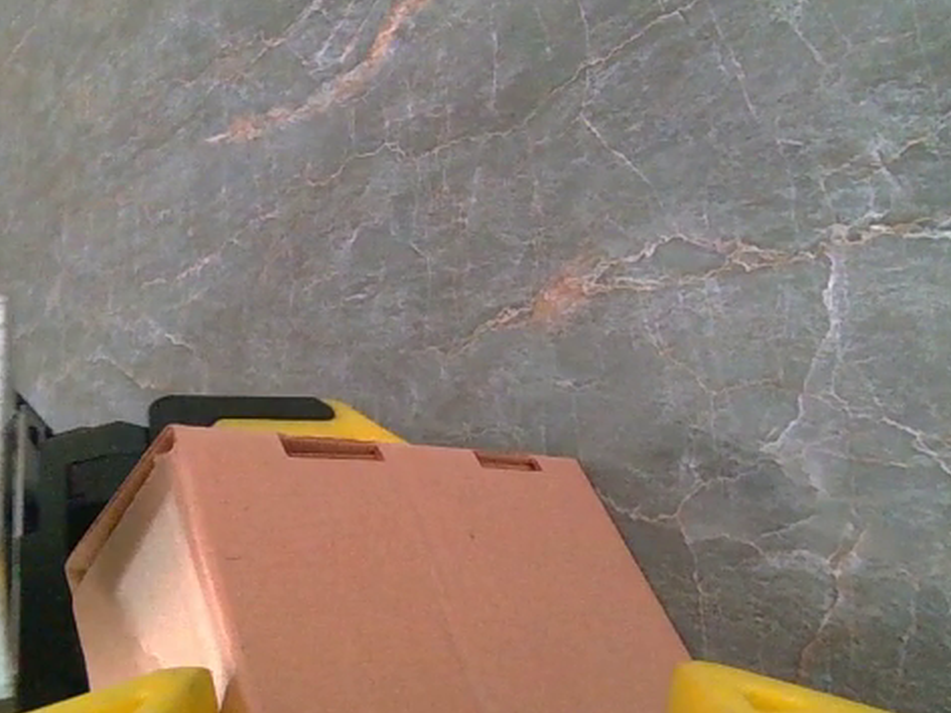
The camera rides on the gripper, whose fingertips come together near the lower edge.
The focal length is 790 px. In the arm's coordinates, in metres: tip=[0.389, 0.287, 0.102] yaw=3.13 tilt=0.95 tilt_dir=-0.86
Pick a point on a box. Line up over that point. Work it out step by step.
Box: at (434, 633)
Where the gripper would land: (661, 659)
Error right in the image ≈ -0.014 m
Error up in the image ≈ 0.006 m
Image right, in the arm's axes = (cos(yaw), sin(yaw)) = (cos(3.13), sin(3.13)) = (-1.000, 0.012)
Image up, in the arm's axes = (-sin(yaw), cos(yaw)) = (-0.012, -1.000)
Move = error right · image right + error up · image up = -0.014 · (-1.000, 0.012) + 0.006 · (-0.012, -1.000) = (0.014, -0.006) m
Target = tip + move = (0.389, 0.287) + (0.014, -0.006) = (0.403, 0.281) m
Distance to move = √(0.014² + (-0.006)²) = 0.015 m
Lined up before the move (within 0.02 m)? 0.015 < 0.02, so yes
